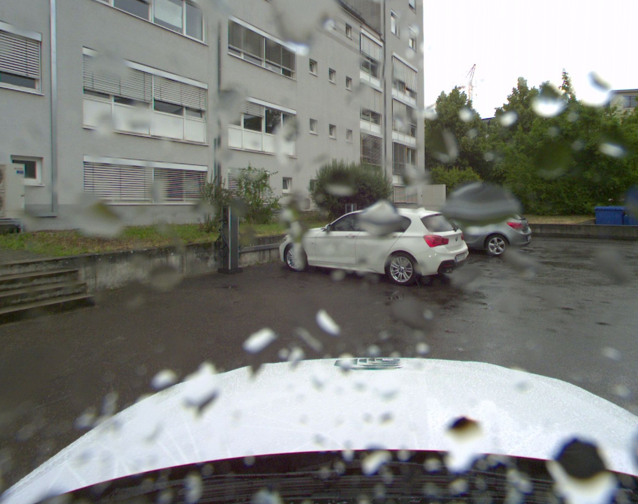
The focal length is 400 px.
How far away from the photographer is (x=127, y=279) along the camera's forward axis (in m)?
7.70

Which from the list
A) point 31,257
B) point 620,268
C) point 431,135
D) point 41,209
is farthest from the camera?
point 431,135

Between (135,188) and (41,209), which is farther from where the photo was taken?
(135,188)

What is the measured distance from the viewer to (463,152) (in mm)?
38754

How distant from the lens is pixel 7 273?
250 inches

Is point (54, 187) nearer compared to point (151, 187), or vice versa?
point (54, 187)

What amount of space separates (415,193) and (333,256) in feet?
78.7

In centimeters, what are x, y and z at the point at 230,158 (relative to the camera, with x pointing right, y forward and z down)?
(-345, 1626, -376)

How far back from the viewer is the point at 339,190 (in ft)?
49.7

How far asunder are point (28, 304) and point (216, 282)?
2.95 m

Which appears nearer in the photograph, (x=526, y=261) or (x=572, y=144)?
(x=526, y=261)

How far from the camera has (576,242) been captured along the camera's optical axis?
13717 mm

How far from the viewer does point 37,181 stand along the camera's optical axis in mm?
11455

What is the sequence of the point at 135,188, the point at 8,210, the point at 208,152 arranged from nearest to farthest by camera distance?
the point at 8,210
the point at 135,188
the point at 208,152

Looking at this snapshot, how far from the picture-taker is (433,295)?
23.6 ft

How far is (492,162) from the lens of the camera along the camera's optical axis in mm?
39699

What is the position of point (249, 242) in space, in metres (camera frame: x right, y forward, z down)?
(-1.61, 10.03, -0.26)

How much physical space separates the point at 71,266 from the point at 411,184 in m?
26.6

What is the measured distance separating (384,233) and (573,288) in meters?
3.47

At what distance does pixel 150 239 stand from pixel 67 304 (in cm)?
356

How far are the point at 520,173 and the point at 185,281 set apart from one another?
2112 centimetres

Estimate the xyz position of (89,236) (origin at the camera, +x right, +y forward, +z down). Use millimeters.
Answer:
(-5262, 10052, -423)

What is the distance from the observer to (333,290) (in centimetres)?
851
